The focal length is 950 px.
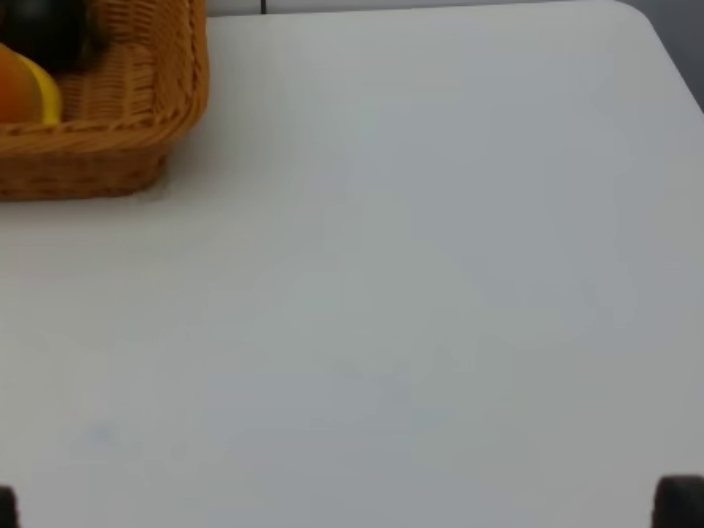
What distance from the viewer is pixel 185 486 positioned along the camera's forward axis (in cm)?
39.8

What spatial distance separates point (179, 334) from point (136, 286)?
0.040 m

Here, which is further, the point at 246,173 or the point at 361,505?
the point at 246,173

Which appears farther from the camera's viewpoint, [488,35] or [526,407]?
[488,35]

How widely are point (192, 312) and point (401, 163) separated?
0.158 meters

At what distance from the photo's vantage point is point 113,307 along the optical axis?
466mm

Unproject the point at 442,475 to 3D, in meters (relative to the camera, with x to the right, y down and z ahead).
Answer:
(0.038, 0.090, 0.407)

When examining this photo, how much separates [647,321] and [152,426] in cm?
24.2

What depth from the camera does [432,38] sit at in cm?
63.8

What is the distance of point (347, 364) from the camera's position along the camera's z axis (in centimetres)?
44.7

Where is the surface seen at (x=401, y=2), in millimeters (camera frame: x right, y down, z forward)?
(33, -179, 664)

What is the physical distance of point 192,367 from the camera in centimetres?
44.2

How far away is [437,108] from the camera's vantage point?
0.586m

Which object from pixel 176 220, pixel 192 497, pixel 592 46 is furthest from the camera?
pixel 592 46

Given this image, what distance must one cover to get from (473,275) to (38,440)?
22.5 centimetres

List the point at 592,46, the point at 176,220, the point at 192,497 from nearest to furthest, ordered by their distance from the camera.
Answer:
the point at 192,497, the point at 176,220, the point at 592,46

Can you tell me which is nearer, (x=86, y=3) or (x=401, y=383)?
(x=401, y=383)

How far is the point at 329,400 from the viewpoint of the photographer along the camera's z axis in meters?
0.431

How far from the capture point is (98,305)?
1.530 ft

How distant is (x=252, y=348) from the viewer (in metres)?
0.451

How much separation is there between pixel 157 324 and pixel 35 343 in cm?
5.8

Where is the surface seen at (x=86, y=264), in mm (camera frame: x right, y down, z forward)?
(-137, 0, 486)

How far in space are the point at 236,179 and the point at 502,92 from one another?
0.589ft
